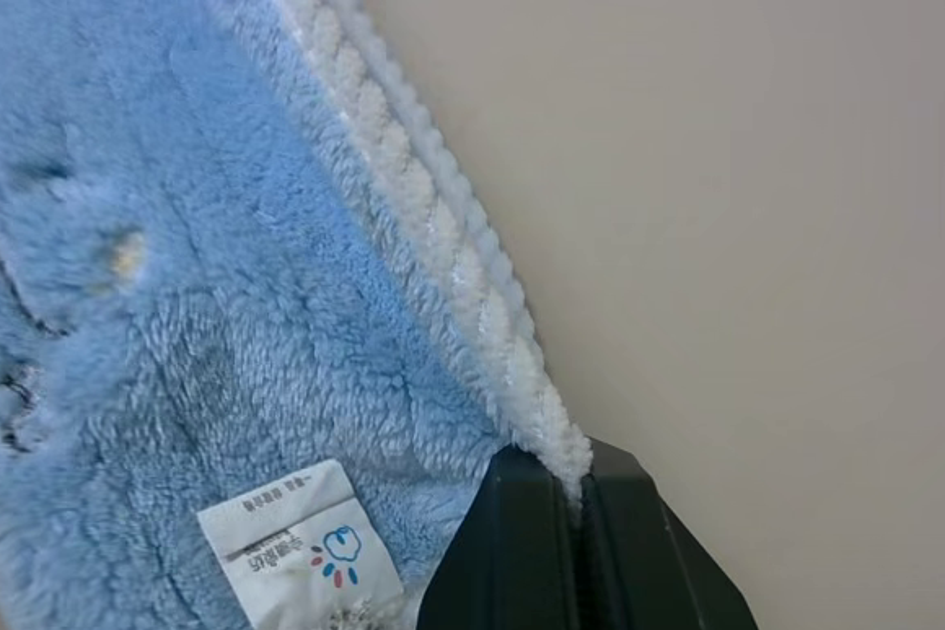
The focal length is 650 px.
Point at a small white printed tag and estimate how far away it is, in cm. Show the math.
Pixel: (300, 565)
Edge pixels: (231, 587), (369, 520)
Size in the image = sqrt((369 - 231)**2 + (587 - 520)**2) = 153 px
Actual size ~ 2.1 cm
Depth = focal length * actual size / size in the image = 650 * 2.1 / 153 = 8.9 cm
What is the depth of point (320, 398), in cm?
9.8
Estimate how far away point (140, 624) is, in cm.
8.4
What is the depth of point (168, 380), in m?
0.093
